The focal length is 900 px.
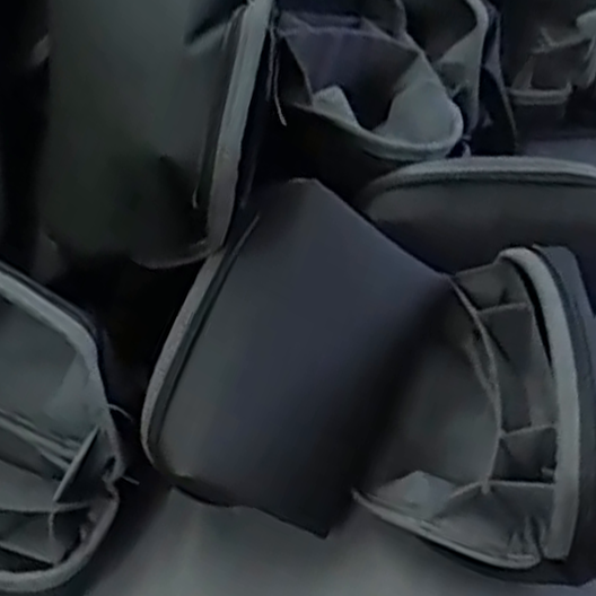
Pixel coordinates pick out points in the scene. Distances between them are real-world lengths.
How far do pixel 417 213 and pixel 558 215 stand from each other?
0.08 metres

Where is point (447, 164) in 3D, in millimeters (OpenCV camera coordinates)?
(87, -77, 531)

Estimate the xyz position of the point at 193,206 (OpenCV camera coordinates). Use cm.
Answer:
(-4.9, -4.3, 42.2)

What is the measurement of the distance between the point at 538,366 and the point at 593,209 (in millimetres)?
104

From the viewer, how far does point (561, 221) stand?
0.53 metres

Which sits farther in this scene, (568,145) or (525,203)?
(568,145)

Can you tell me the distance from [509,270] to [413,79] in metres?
0.19

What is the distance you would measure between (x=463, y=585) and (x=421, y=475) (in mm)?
80

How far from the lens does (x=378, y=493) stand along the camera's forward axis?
0.49 m

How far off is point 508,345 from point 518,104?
30.3 centimetres

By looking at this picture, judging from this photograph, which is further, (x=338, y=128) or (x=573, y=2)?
(x=573, y=2)

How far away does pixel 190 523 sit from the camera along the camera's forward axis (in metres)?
0.50

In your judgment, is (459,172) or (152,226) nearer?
(152,226)

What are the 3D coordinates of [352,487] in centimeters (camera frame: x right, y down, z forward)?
(3.0, 10.4, 49.0)

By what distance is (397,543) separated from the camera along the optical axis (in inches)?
19.65

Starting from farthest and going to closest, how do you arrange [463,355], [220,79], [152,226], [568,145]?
[568,145] → [463,355] → [152,226] → [220,79]

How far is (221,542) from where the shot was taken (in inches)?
19.77

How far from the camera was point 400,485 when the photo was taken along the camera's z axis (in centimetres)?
47.9

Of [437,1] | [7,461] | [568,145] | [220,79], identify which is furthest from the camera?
[568,145]

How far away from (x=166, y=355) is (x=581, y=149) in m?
0.50

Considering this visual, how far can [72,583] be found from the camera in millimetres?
447

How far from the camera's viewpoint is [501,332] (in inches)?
19.69

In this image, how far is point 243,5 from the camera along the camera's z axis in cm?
40.7
